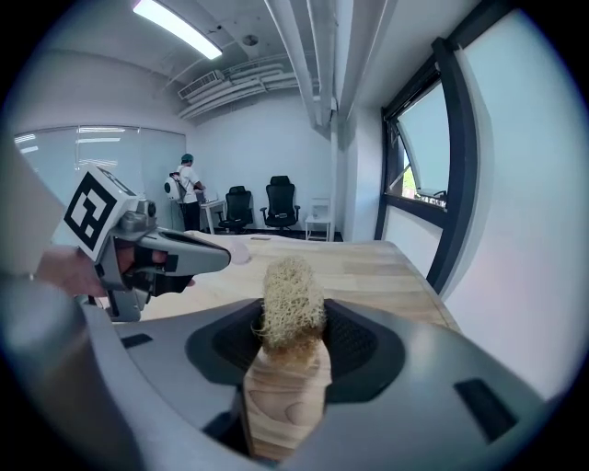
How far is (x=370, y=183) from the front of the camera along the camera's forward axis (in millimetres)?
1264

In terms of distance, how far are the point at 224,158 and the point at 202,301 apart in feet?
10.218

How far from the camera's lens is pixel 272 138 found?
2.261 m

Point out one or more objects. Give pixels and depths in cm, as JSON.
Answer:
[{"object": "brush", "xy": [293, 305], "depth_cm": 8.4}, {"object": "person", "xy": [187, 189], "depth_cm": 204.3}]

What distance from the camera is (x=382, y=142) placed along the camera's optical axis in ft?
3.604

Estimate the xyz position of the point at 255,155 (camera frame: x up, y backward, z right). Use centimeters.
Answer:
(149.6, -242.8, -76.6)

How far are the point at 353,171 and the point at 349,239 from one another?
0.815m

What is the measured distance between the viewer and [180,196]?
2060 mm

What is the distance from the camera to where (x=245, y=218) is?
8.397 ft

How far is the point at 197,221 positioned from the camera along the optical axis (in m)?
2.436

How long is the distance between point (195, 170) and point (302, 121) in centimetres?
265.6

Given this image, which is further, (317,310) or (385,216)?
(385,216)

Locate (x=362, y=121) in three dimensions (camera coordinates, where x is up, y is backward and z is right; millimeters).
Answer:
(1104, -1078, 662)

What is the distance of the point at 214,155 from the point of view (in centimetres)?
256.0

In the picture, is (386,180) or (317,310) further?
(386,180)

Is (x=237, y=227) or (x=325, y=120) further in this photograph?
(x=237, y=227)

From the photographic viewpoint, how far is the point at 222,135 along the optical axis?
2.395 metres

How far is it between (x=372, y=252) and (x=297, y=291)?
55.0cm
